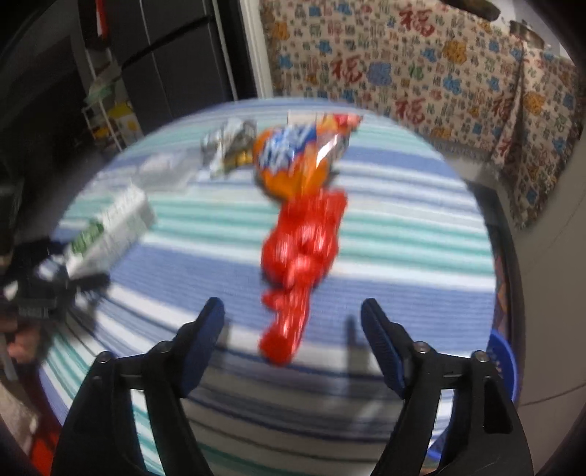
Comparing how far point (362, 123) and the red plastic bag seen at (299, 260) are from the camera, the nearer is the red plastic bag seen at (299, 260).
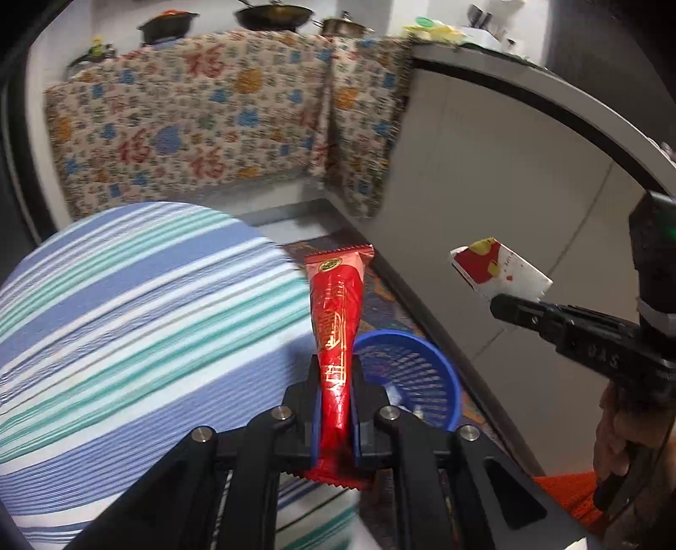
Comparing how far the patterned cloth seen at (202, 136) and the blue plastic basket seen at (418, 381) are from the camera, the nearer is the blue plastic basket.
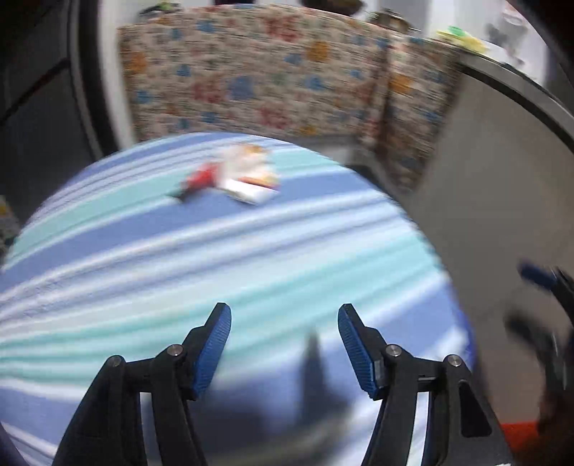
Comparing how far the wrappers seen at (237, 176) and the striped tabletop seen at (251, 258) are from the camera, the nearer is the striped tabletop.
